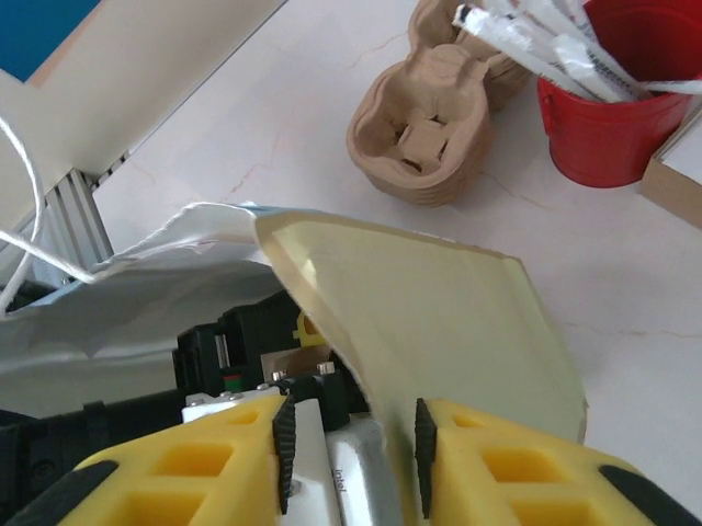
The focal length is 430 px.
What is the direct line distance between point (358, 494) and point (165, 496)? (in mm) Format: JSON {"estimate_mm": 59}
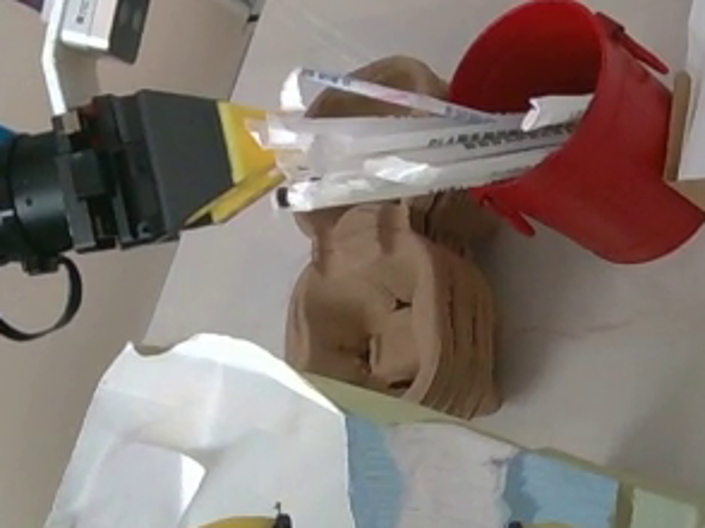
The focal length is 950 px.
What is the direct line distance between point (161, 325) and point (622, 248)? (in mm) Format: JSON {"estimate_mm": 462}
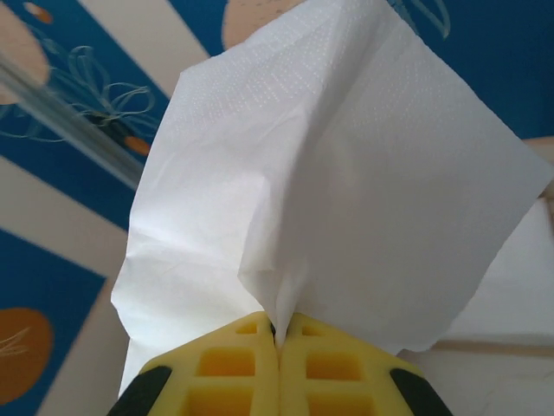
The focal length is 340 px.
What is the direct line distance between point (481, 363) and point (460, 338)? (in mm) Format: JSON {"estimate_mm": 56}
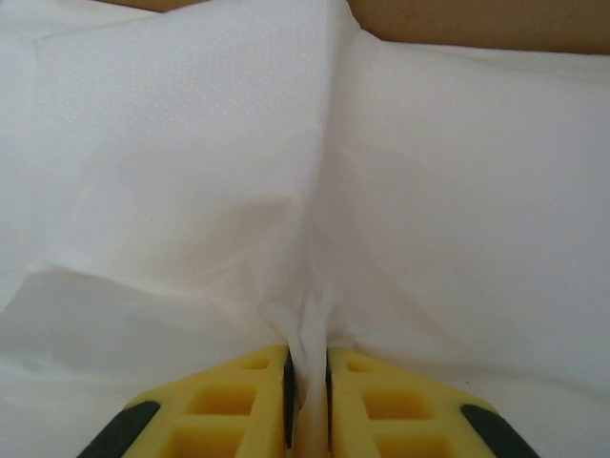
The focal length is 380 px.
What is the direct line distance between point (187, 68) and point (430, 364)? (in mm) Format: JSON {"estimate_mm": 97}
